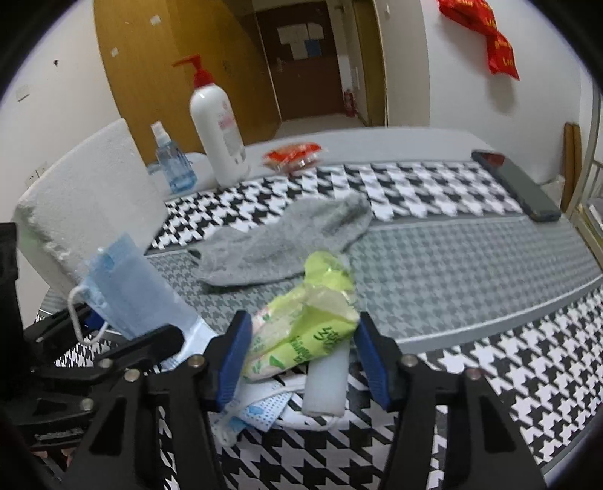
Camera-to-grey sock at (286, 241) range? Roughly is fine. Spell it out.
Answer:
nineteen centimetres
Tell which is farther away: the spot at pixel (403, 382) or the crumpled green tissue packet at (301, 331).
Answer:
the crumpled green tissue packet at (301, 331)
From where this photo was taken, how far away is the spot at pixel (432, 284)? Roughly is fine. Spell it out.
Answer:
fifteen centimetres
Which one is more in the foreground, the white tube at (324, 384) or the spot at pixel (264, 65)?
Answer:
the white tube at (324, 384)
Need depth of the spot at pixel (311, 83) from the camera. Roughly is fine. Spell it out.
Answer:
two hundred eighty-two centimetres
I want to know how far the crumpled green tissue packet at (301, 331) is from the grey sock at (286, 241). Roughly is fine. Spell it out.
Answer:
nine centimetres
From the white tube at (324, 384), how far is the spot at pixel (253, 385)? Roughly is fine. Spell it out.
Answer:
four centimetres
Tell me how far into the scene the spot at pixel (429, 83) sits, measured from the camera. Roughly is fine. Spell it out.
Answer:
seventy-nine centimetres
